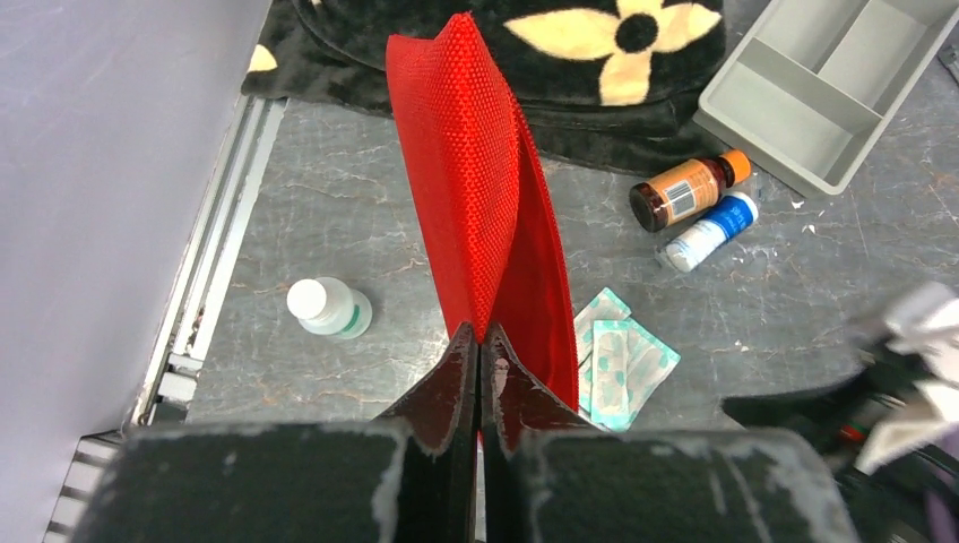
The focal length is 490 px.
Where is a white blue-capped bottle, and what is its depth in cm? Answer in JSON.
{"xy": [727, 220], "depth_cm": 41.3}
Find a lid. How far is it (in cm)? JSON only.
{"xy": [308, 293], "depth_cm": 34.6}
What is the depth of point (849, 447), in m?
0.219
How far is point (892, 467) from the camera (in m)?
0.220
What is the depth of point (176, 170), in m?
0.460
